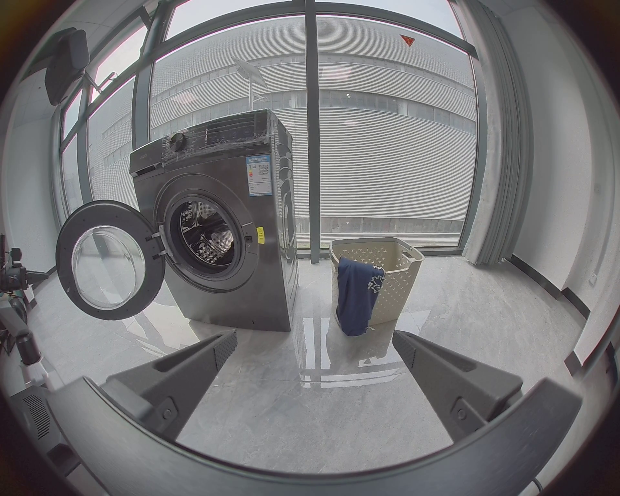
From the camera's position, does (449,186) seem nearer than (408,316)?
No

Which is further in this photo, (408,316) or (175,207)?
(408,316)

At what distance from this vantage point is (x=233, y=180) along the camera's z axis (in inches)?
16.87

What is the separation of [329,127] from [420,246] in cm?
126.7

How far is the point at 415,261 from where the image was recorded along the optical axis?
58.2 centimetres

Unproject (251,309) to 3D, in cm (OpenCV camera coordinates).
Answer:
(-24.4, 25.8, 64.2)

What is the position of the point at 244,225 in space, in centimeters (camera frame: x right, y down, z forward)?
(-20.3, -6.6, 49.4)

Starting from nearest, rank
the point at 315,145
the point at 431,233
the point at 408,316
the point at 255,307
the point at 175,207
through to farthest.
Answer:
the point at 175,207
the point at 255,307
the point at 408,316
the point at 315,145
the point at 431,233

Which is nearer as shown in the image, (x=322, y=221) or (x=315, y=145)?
(x=315, y=145)

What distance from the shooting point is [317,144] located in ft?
3.027

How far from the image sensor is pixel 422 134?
973mm

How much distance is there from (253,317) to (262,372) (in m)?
0.228

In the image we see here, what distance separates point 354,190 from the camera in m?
1.185

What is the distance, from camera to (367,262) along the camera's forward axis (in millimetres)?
847

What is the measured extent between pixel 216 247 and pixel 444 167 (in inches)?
68.92

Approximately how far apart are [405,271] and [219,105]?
1.571 m

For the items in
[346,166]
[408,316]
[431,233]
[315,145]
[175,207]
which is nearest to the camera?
[175,207]

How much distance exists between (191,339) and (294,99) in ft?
5.014

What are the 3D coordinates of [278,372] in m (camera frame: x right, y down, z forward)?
(-0.121, 0.475, 0.535)

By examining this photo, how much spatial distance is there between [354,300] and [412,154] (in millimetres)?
1191

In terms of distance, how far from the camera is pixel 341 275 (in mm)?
553

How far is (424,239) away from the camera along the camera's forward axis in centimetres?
135.0

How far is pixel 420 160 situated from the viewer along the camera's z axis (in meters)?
1.065
